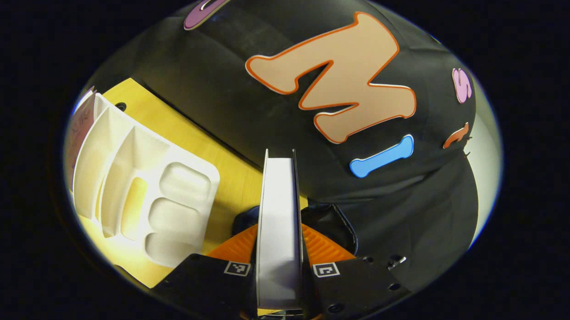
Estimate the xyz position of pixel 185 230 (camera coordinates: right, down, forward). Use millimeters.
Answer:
(-162, 130, 173)

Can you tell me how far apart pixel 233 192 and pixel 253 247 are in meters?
0.423

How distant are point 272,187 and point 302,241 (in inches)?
2.52

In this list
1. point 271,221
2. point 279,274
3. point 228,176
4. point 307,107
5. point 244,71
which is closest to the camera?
point 279,274

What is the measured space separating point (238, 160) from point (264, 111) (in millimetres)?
283

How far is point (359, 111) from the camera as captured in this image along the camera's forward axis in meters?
0.312

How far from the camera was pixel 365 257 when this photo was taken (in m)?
0.061

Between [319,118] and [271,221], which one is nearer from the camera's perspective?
[271,221]

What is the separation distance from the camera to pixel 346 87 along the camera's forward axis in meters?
0.258

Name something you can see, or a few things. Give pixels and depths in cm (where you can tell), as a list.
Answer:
- yellow table (205, 143): 45.1 cm
- book (277, 189): 13.7 cm
- schoolbag (332, 222)
- white bookshelf (141, 189)

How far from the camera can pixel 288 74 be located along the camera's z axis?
0.800ft

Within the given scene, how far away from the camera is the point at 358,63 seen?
202 millimetres

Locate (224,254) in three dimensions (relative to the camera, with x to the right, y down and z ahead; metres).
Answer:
(-0.041, 0.073, 0.074)

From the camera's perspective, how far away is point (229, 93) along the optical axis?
295 mm

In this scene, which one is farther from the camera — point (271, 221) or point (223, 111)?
point (223, 111)

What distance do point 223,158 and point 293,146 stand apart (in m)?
0.256

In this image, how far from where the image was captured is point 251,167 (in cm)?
59.4

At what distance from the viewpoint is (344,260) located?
0.229 feet
